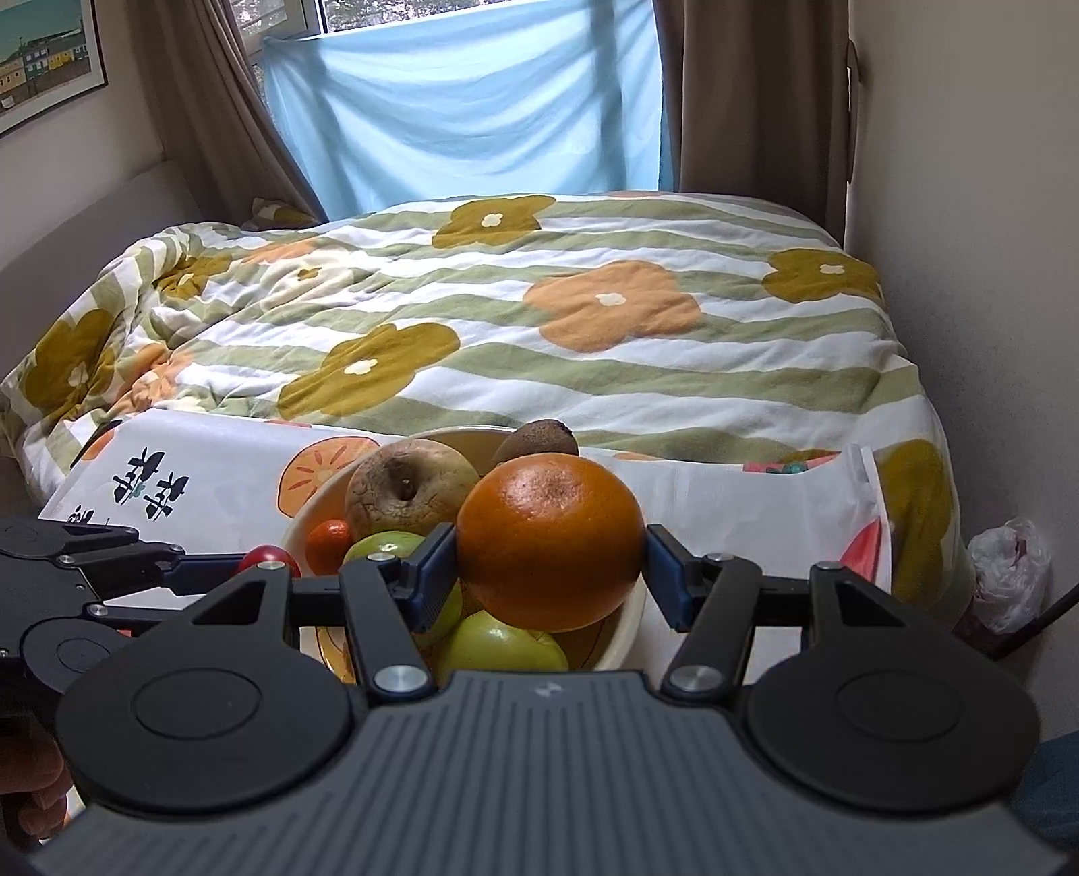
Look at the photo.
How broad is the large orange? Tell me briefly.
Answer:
Roughly 4.9 cm.
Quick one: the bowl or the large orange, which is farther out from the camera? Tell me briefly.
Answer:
It would be the bowl.
